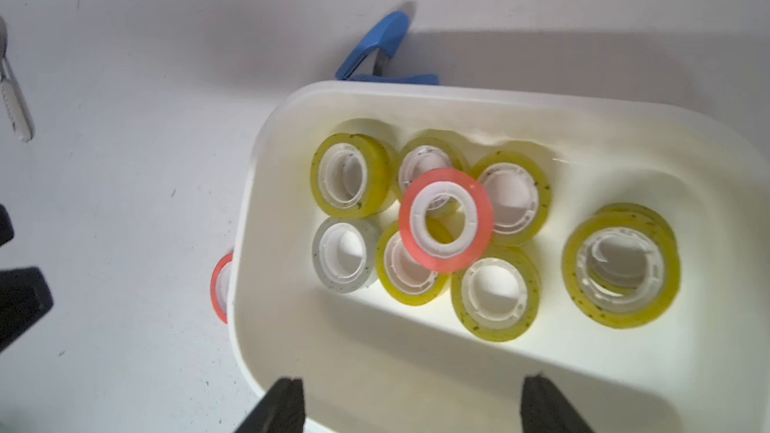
The camera is separated from the blue clip at (x=378, y=45) by 25.2 centimetres.
Side to side, the width of the tape roll at (x=621, y=259) is about 5.2 centimetres.
